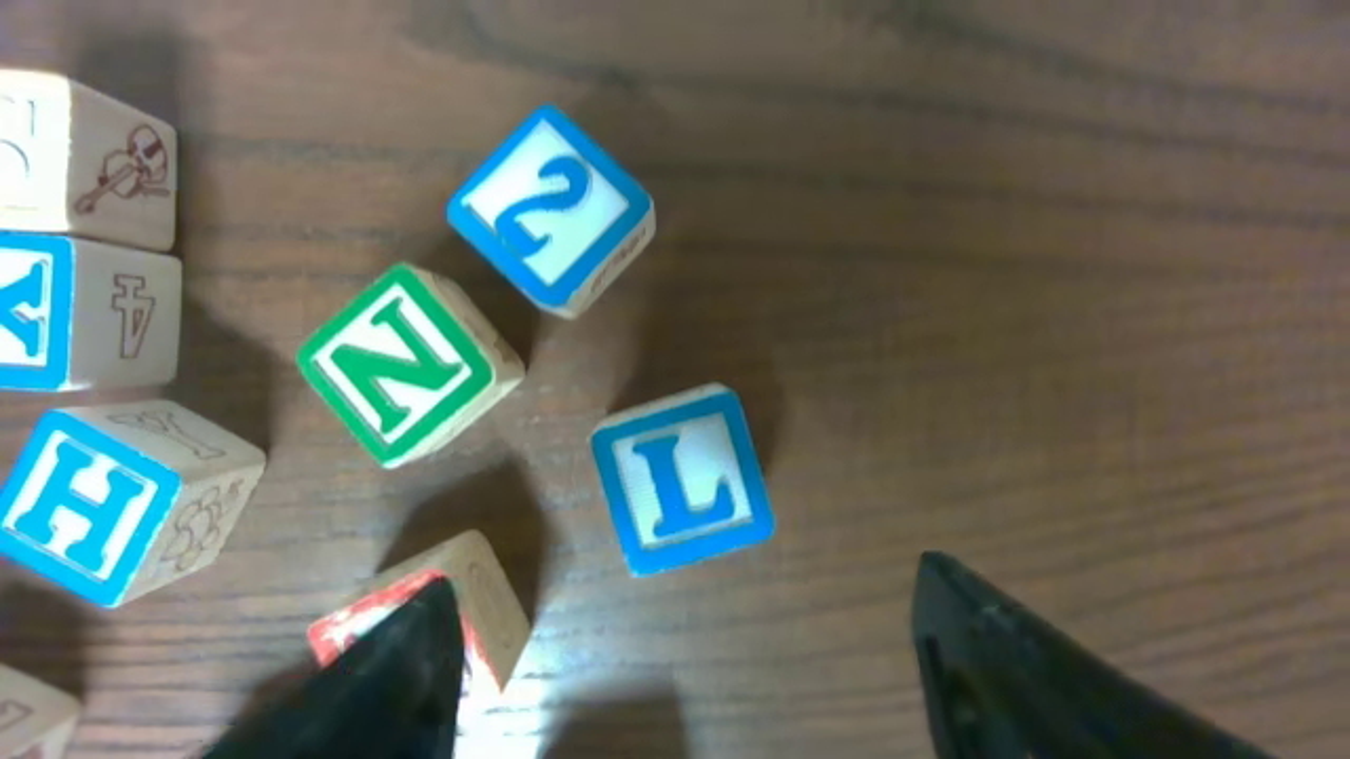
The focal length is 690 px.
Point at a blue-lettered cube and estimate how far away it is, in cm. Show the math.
Position in the image: (678, 462)
Edge pixels: (658, 402), (706, 557)
Size in the image = sqrt((706 - 658)^2 + (557 - 402)^2) = 162 px
Physical size: about 3.2 cm
Depth = focal length * physical size / size in the image = 690 * 3.2 / 162 = 13.6 cm
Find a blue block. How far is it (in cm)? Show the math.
Position in the image: (87, 498)
Edge pixels: (45, 575), (117, 441)
Size in the image = sqrt((117 - 45)^2 + (575 - 441)^2) = 152 px
Physical size: about 3.0 cm
Depth = focal length * physical size / size in the image = 690 * 3.0 / 152 = 13.6 cm
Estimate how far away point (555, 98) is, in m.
0.16
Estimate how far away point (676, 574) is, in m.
0.17
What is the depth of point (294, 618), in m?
0.16
